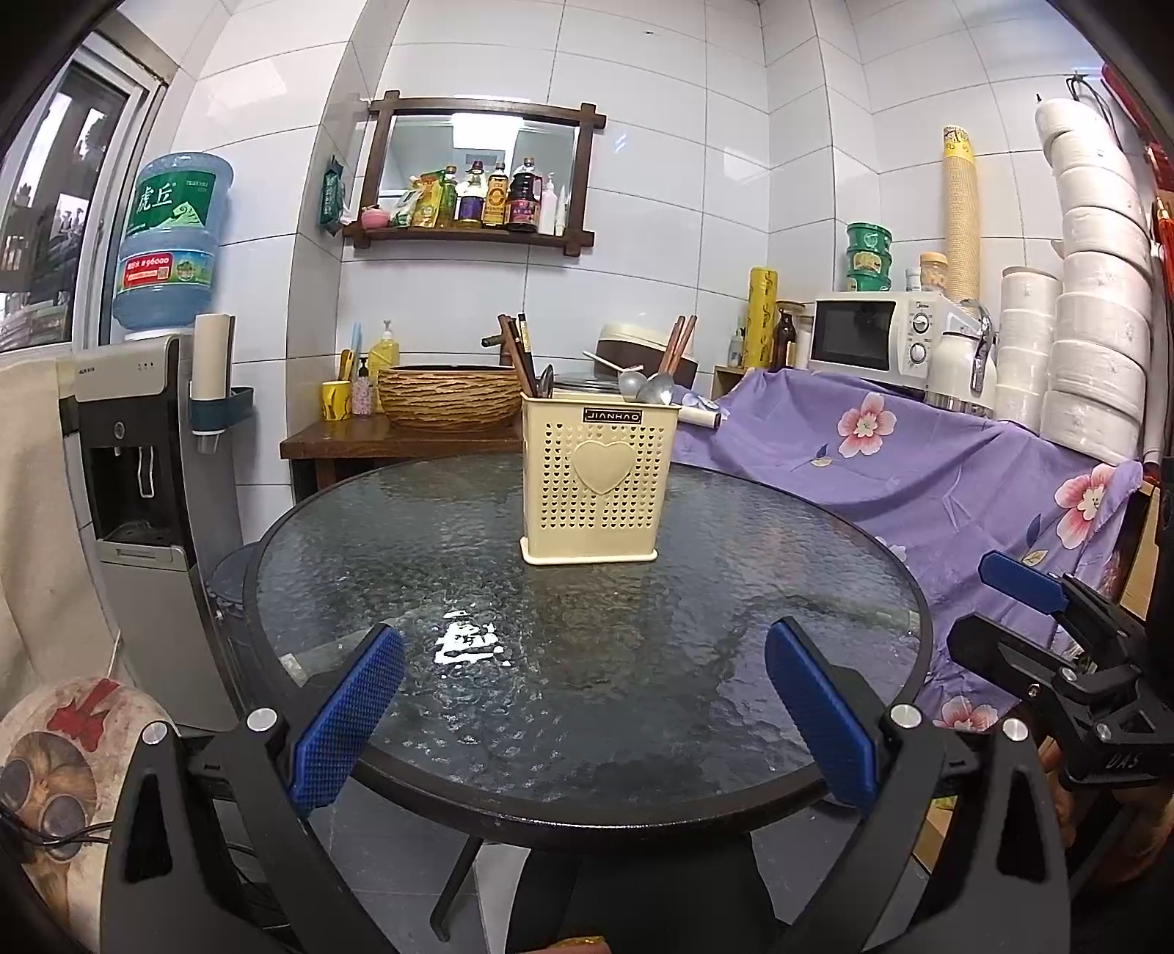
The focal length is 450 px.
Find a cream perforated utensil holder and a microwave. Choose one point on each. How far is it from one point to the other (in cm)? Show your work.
Cream perforated utensil holder: at (596, 459), depth ≈ 39.9 cm
Microwave: at (874, 336), depth ≈ 93.2 cm
Difference across the image ≈ 81.8 cm
Depth difference = 93.2 − 39.9 = 53.3 cm
Distance = √(difference across the image² + depth difference²) = √(81.8² + 53.3²) = 97.6 cm
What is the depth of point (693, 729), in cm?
23.3
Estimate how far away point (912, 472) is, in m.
0.708
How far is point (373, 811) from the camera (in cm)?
69.9
